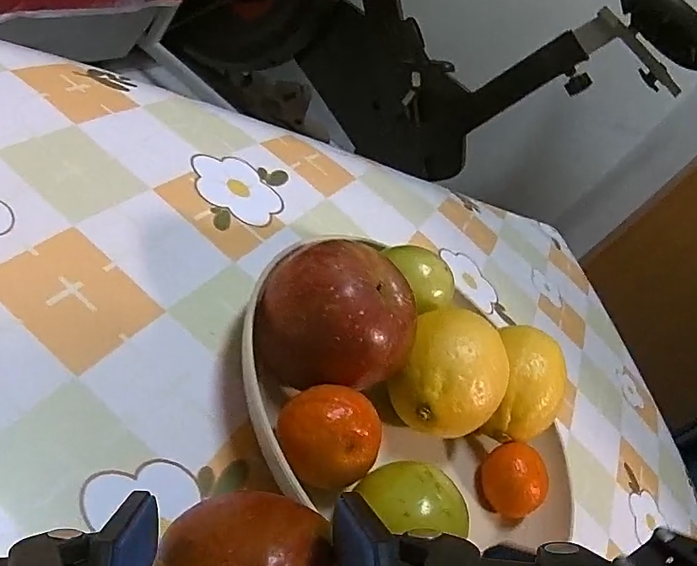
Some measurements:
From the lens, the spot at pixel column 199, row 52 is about 131.3 cm away.
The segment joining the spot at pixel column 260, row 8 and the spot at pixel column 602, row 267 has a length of 84.0 cm.
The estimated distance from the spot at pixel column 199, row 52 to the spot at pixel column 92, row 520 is 130.3 cm.
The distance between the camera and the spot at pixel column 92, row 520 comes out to 17.6 cm.
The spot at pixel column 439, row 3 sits 134.7 cm from the camera.
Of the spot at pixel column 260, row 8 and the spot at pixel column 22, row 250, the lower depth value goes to the spot at pixel column 22, row 250.
